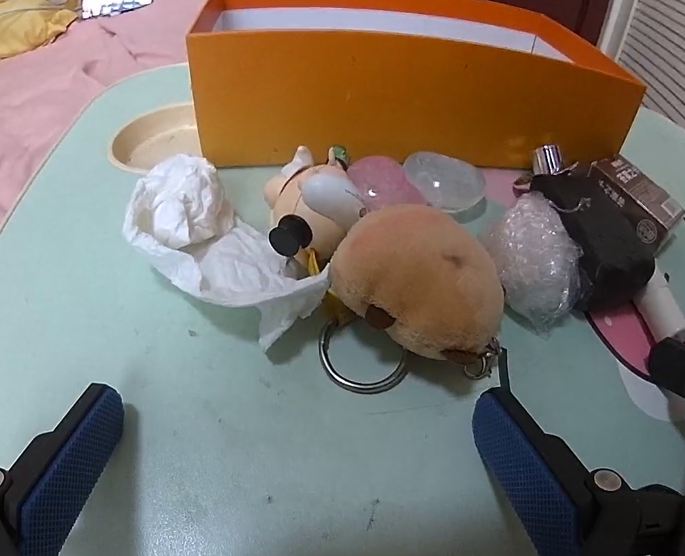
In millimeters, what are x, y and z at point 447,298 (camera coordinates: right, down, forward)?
(27, 5, 105)

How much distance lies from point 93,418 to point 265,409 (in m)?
0.050

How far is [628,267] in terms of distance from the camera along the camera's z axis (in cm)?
13.7

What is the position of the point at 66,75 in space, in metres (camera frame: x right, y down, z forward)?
(-0.369, -0.280, 0.427)

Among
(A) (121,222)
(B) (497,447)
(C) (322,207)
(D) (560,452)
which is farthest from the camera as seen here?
(A) (121,222)

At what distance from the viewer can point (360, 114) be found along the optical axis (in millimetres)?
173

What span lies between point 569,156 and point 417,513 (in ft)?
0.694

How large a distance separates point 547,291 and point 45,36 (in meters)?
0.888

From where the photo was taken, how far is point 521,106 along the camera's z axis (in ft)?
0.596

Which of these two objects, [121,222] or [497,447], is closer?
[497,447]

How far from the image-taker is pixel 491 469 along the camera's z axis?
0.110 meters

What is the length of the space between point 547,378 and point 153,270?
0.151m

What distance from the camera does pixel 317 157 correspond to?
18.7cm

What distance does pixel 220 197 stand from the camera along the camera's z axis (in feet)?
0.440

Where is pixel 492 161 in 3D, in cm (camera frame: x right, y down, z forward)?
(8.2, -6.2, 21.0)

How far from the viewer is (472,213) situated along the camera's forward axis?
0.182 meters

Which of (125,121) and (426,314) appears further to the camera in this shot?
(125,121)

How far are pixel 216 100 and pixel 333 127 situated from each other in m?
0.053

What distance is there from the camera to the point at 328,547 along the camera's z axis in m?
0.093

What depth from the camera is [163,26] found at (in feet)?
1.800

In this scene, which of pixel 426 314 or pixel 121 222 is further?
pixel 121 222

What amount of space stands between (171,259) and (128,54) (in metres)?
0.527

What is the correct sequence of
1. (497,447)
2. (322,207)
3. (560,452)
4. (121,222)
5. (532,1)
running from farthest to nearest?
(532,1), (121,222), (322,207), (497,447), (560,452)
